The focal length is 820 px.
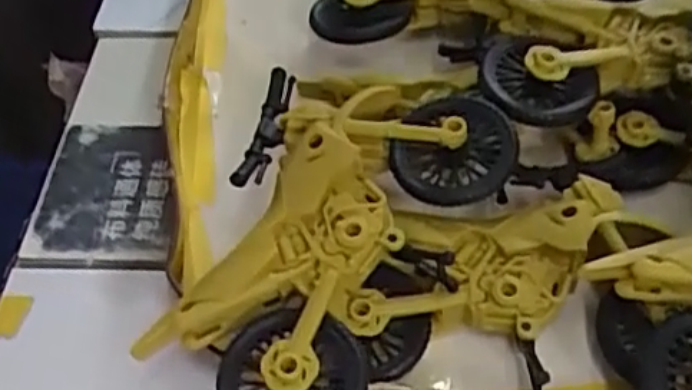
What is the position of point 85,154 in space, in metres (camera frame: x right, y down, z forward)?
(-0.093, -0.015, 0.298)

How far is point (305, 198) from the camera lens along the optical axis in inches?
9.21

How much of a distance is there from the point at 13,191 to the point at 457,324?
49.1 centimetres

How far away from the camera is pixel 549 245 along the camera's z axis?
0.235 meters

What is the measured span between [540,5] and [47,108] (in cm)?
39.4

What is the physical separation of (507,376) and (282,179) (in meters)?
0.087

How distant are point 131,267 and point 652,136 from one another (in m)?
0.177

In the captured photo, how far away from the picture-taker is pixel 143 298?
261mm

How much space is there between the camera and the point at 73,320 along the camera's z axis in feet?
0.838

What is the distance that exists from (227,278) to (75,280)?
0.072 metres

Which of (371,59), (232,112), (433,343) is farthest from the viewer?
(232,112)

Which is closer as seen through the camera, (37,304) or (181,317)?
(181,317)

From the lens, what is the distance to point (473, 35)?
1.036 feet

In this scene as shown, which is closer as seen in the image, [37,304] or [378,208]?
[378,208]

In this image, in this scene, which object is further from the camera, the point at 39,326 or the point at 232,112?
the point at 232,112

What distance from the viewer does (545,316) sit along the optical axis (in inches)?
8.99

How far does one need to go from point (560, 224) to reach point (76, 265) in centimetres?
15.4

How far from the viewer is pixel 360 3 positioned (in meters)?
0.314

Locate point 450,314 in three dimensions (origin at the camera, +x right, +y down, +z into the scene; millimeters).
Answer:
(30, 35, 236)

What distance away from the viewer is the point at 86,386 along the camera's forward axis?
0.243 meters

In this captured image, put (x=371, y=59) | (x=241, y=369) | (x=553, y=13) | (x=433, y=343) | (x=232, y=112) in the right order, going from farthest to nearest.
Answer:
(x=232, y=112), (x=371, y=59), (x=553, y=13), (x=433, y=343), (x=241, y=369)

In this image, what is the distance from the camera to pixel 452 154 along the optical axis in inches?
9.70

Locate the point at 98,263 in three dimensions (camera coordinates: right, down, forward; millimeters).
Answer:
(-80, 22, 269)
